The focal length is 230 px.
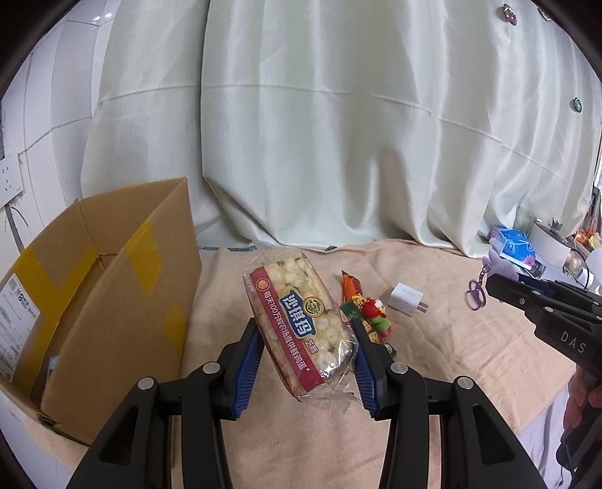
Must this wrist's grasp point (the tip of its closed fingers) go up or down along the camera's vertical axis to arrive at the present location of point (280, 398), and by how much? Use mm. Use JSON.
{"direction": "down", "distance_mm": 132}

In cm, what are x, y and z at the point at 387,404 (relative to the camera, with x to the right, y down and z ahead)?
(2.8, 4.9, 6.3)

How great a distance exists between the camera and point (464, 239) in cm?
41.3

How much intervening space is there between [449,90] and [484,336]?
0.44 metres

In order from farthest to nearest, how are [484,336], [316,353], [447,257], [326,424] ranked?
[447,257], [484,336], [326,424], [316,353]

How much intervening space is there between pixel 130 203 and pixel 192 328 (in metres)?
0.22

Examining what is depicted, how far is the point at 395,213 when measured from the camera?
0.41 m

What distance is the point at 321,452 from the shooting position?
0.19 m

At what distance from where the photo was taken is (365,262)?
17.14 inches

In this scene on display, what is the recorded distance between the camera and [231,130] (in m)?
0.29

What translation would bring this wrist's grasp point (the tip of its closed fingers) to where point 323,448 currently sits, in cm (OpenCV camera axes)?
(2.2, 17.4, 6.1)

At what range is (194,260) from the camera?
1.159 feet

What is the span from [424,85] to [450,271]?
37.7 cm

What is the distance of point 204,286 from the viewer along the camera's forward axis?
0.37m

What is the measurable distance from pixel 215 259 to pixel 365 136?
34.6cm

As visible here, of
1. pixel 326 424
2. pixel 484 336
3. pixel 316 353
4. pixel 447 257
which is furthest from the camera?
pixel 447 257

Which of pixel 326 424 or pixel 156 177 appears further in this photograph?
pixel 156 177

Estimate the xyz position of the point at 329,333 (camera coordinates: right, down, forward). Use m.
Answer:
(0.011, 0.032, 0.097)

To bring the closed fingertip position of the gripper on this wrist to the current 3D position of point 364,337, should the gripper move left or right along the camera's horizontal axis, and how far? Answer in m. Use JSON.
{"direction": "right", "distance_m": 0.027}

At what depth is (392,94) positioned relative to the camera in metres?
0.26

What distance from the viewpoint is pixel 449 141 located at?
0.32 m

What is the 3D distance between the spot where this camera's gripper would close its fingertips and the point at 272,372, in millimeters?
180

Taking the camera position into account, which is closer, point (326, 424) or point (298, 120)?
point (326, 424)

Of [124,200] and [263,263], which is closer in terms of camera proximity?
[263,263]

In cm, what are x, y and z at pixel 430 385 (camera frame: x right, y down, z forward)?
(4.7, 4.7, 6.8)

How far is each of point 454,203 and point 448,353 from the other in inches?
11.28

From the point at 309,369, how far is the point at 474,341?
36.9 centimetres
